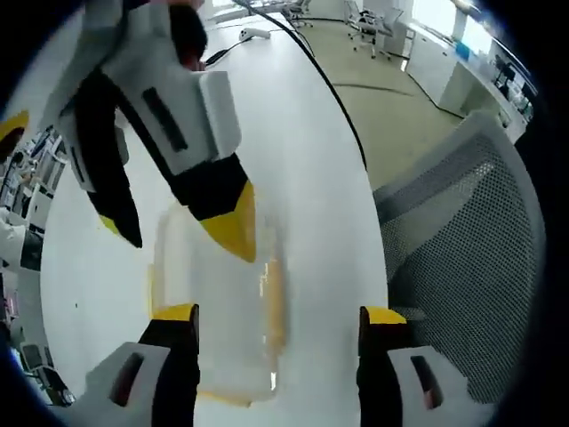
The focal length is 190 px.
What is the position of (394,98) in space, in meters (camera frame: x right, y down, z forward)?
(1.202, -1.298, 1.424)

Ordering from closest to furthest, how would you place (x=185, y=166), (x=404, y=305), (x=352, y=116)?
(x=185, y=166), (x=404, y=305), (x=352, y=116)

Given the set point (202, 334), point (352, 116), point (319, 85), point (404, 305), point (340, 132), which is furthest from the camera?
point (352, 116)

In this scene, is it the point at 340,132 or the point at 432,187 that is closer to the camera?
the point at 432,187

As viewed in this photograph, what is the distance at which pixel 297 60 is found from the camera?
1.134ft

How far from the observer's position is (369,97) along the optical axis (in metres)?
1.428

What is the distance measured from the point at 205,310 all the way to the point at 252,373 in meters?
0.093

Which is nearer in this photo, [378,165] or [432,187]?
[432,187]

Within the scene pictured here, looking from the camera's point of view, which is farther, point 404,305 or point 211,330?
point 404,305

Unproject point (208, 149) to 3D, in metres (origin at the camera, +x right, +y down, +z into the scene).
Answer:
(-0.023, -0.022, 0.053)

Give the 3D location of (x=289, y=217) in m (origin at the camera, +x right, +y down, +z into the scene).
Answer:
(0.009, -0.003, 0.217)

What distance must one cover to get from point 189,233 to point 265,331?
150 millimetres

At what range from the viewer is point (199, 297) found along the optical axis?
0.637 feet

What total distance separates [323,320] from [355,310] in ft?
0.121

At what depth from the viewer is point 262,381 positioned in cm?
15.6

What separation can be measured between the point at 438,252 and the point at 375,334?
0.167 metres

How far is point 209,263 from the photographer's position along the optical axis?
207 mm

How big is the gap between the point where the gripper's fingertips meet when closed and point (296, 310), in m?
0.076

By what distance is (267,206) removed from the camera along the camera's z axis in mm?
223

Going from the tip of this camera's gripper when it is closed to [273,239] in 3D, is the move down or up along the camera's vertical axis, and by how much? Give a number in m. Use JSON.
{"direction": "up", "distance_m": 0.029}

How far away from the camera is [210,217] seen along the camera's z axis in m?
0.073

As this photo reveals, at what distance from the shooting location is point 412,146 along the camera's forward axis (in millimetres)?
1220

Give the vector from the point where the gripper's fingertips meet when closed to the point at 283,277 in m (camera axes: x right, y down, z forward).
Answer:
(0.004, 0.011, 0.071)

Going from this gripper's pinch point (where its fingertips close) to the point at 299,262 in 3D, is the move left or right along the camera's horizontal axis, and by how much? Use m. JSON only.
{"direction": "right", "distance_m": 0.021}

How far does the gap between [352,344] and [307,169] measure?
219 millimetres

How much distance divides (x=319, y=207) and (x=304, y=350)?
163 millimetres

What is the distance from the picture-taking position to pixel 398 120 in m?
1.317
